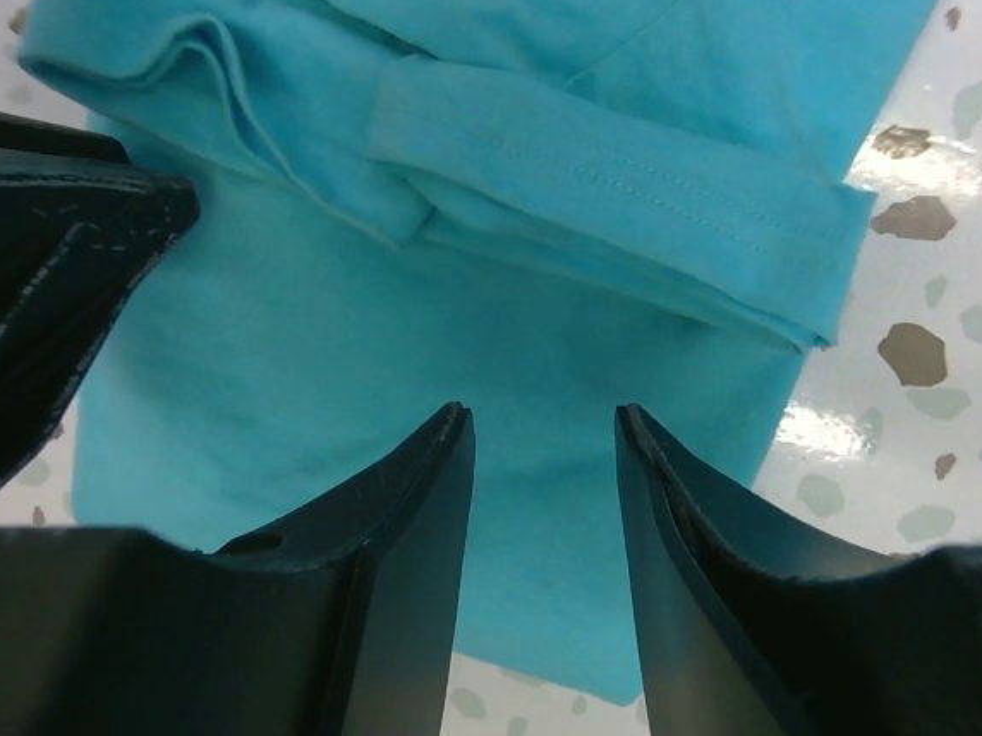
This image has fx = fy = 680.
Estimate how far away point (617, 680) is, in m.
0.211
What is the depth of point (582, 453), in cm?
19.0
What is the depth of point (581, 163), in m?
0.151
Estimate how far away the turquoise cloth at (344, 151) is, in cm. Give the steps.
Actual size ≈ 18.4 cm
Opposite edges: (25, 41), (835, 320)
Size in the image = √((835 - 25)² + (320 - 41)²) = 857 px
Distance = focal length · actual size / size in the image = 680 · 18.4 / 857 = 14.6 cm
